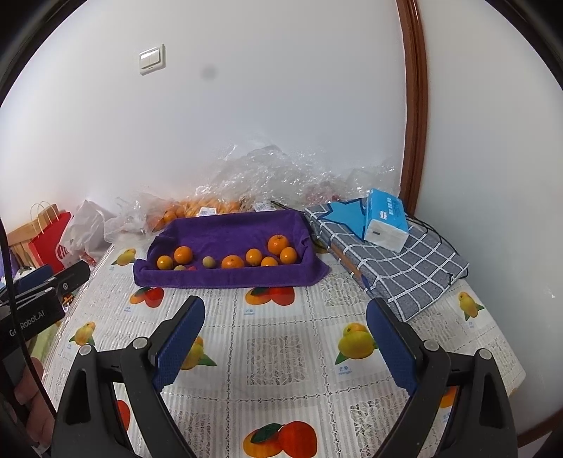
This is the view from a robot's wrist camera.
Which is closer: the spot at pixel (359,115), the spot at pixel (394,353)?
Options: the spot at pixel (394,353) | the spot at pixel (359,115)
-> the spot at pixel (394,353)
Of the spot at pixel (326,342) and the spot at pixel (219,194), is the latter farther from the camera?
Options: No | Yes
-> Yes
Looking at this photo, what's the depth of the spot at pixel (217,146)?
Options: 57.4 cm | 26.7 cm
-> 57.4 cm
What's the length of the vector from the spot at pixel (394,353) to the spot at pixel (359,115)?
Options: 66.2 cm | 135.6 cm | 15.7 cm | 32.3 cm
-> 66.2 cm
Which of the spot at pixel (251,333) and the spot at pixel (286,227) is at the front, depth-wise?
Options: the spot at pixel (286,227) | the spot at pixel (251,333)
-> the spot at pixel (251,333)
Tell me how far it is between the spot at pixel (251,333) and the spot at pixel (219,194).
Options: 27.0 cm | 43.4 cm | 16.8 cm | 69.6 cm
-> 43.4 cm
